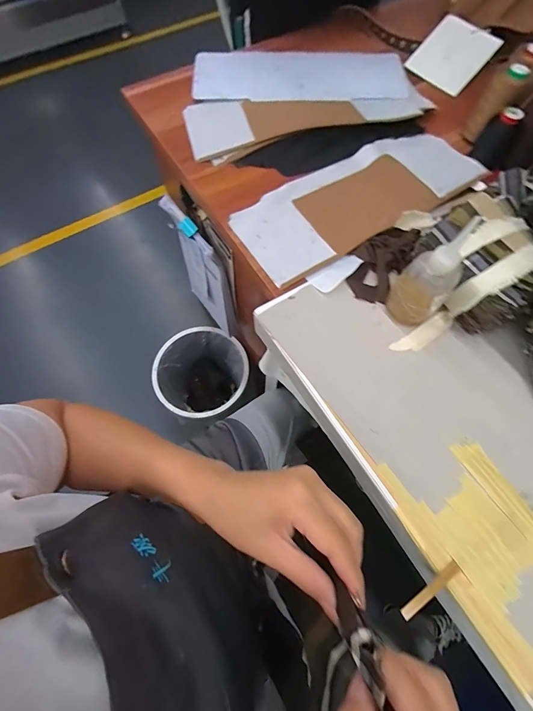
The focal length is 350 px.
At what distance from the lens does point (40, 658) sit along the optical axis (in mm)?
166

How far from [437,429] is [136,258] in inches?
54.91

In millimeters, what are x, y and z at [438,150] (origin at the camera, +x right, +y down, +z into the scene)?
(306, -365, 616)

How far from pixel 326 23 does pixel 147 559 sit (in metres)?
1.07

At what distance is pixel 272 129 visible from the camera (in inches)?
26.80

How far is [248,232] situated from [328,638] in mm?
504

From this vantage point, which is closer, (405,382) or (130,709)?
(130,709)

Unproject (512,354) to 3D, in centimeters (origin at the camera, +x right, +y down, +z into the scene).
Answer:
(32.8, -0.1, 46.2)

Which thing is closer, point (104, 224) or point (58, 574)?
point (58, 574)

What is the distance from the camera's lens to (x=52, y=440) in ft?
0.98

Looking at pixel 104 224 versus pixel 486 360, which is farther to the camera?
pixel 104 224

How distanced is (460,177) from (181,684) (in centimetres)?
74.6

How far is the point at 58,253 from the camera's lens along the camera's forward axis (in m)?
1.39

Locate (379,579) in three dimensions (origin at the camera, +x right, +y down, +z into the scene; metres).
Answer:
(0.196, 0.389, 0.601)

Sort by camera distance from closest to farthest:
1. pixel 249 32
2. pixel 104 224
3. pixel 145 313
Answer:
pixel 249 32 → pixel 104 224 → pixel 145 313

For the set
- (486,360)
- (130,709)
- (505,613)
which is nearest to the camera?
(130,709)

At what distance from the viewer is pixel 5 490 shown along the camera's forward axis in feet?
0.66

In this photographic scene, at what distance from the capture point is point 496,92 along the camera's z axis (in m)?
0.57

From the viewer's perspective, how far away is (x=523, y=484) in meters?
0.41

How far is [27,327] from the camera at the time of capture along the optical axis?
1481 millimetres

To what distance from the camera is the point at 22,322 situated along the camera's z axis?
1.47 metres

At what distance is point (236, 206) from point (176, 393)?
27.34 inches

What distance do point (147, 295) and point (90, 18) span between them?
141.0 centimetres
